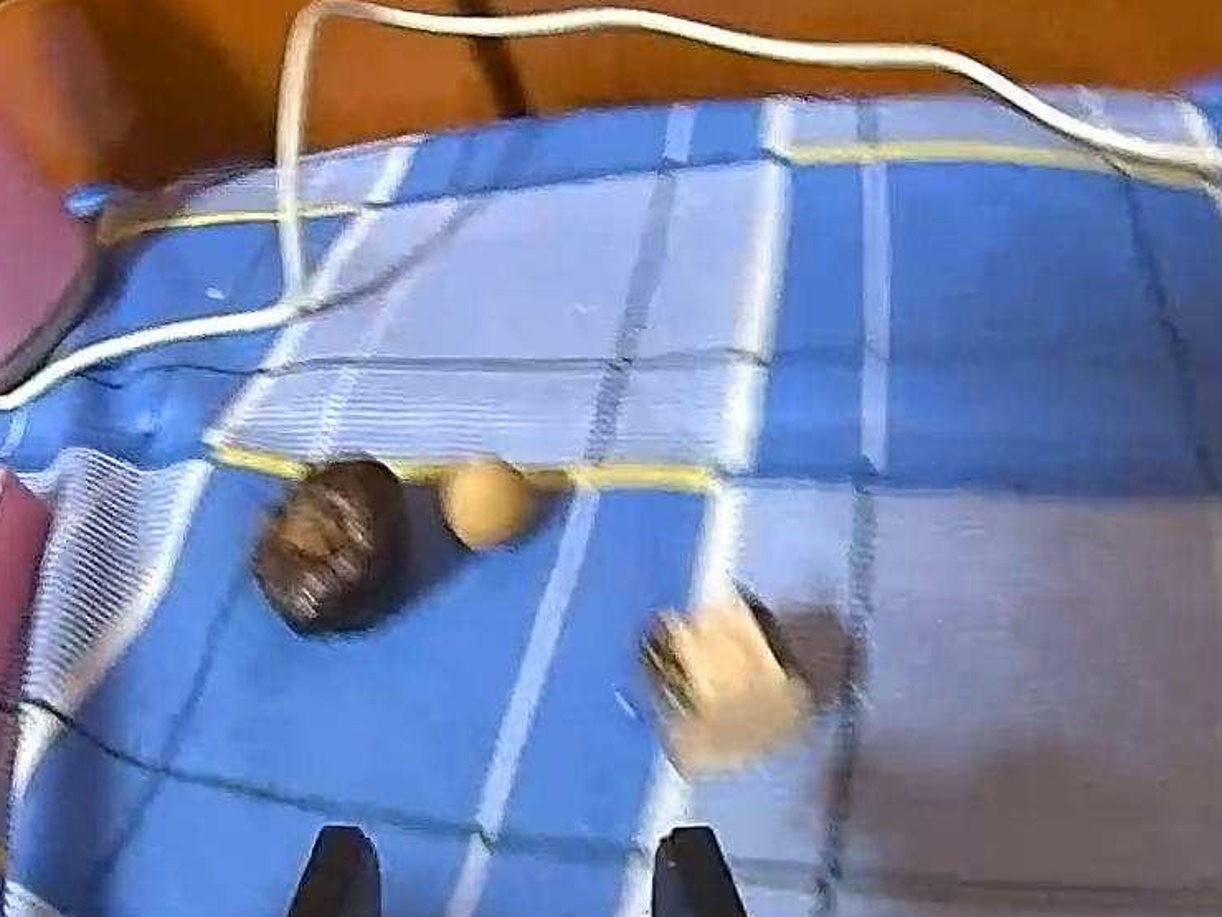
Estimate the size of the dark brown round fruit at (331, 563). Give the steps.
Actual size ≈ 4.3 cm
Edge pixels: (321, 467), (338, 630)
Apparent size = √((338 - 321)² + (630 - 467)²) = 164 px
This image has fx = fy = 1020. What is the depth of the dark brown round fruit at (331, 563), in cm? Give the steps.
Distance = focal length · actual size / apparent size = 1020 · 4.3 / 164 = 26.7 cm
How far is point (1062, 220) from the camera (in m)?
0.283
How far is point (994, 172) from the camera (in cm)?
30.4
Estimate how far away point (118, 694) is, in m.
0.271
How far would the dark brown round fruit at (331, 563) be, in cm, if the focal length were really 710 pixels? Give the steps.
Distance = focal length · actual size / apparent size = 710 · 4.3 / 164 = 18.6 cm
